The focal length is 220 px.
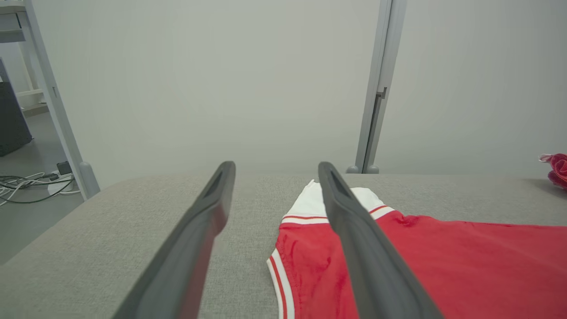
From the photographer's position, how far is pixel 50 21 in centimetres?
59.5

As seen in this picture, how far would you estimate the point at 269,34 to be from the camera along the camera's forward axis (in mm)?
602

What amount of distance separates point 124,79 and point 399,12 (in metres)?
0.83

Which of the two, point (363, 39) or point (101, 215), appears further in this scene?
point (363, 39)

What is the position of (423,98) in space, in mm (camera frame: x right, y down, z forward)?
(433, -167, 660)

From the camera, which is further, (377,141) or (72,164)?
(72,164)

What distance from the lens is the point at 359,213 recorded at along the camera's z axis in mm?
75

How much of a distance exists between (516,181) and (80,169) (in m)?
1.33

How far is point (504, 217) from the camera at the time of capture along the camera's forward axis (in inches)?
12.16

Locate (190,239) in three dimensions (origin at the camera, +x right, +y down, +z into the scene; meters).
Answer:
(-0.028, 0.026, 0.064)

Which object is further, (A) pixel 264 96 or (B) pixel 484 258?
(A) pixel 264 96

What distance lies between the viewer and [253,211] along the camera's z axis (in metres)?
0.33

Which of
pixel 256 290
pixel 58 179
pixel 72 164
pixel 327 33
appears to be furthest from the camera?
pixel 58 179

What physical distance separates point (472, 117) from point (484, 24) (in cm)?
27.0

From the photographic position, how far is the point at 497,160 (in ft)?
2.41

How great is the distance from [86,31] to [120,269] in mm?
727

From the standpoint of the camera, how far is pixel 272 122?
2.307 ft

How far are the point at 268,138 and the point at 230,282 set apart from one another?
53.4cm

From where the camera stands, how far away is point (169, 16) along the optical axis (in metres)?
0.59

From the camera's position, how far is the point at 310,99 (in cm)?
67.0

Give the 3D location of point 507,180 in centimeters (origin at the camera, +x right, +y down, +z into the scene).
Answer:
(46.8, 5.9, 43.1)

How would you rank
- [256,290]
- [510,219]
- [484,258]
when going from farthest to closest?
[510,219] → [484,258] → [256,290]

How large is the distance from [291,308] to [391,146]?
0.67 meters
